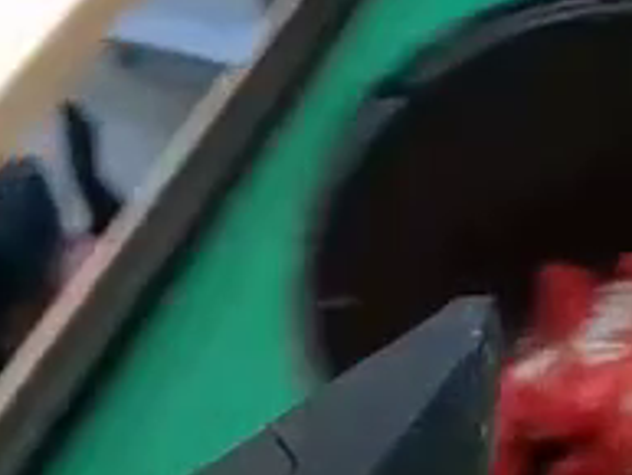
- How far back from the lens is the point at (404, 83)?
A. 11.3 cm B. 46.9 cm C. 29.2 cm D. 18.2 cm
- C
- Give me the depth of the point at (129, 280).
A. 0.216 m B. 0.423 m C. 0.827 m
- B
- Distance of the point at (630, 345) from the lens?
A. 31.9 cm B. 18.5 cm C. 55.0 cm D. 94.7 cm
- A
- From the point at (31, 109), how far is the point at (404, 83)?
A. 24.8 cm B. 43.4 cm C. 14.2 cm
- A
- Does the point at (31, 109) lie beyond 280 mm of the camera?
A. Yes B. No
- A
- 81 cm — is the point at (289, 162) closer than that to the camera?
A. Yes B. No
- A
